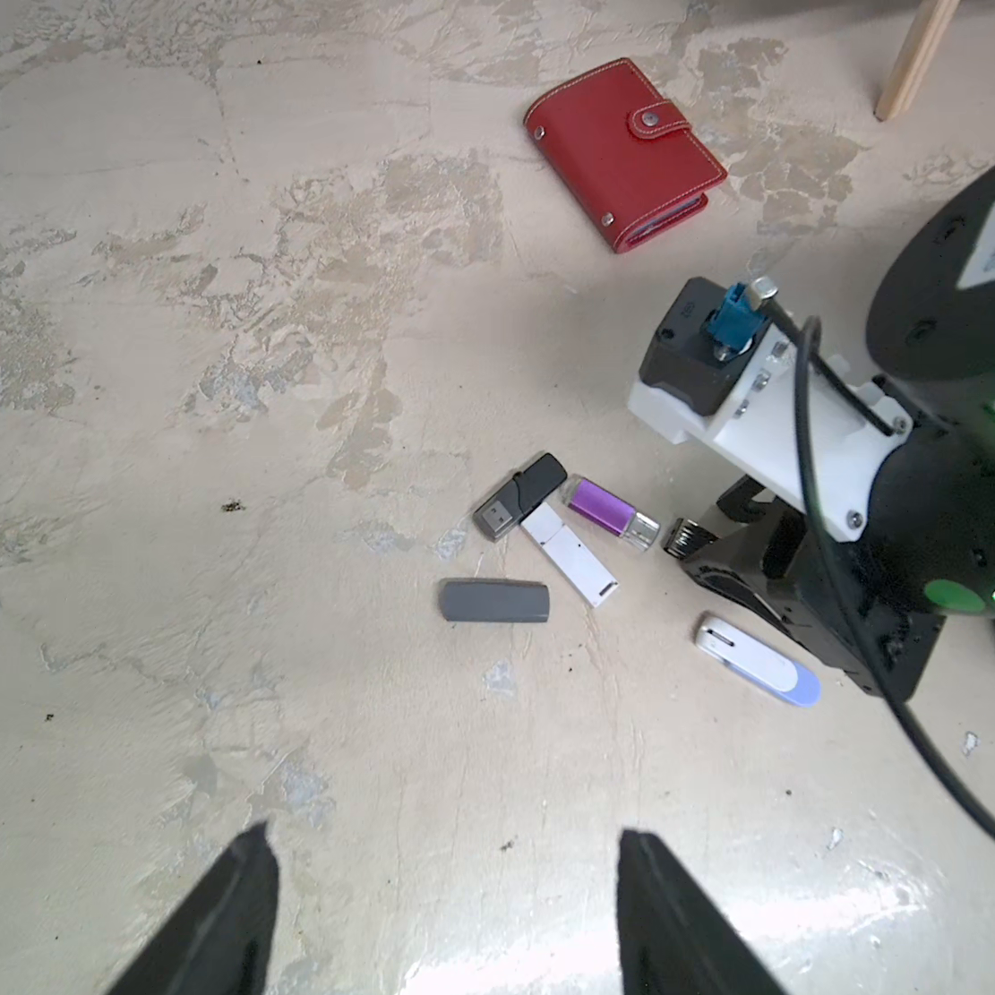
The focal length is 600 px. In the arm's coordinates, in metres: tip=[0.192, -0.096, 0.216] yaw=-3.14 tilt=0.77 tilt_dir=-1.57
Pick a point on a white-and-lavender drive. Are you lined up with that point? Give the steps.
White-and-lavender drive: at (757, 658)
Spot straight below the gripper: (460, 769)
Gap right in the picture ~ 0.146 m
Gap up in the picture ~ 0.048 m
Picture right, in the arm's axes = (cos(yaw), sin(yaw)) = (cos(-3.14), sin(-3.14)) = (-1.000, -0.002)
Picture up, in the arm's axes = (-sin(yaw), cos(yaw)) = (0.002, -1.000)
Move = gap right * picture right + gap up * picture up = 0.146 * (-1.000, -0.002) + 0.048 * (0.002, -1.000) = (-0.146, -0.048) m
Target = tip + move = (0.192, -0.096) + (-0.146, -0.048) = (0.046, -0.144) m
Length of the move = sqrt((-0.146)**2 + (-0.048)**2) = 0.154 m
Lined up (within 0.02 m)? 0.154 >= 0.02, so no
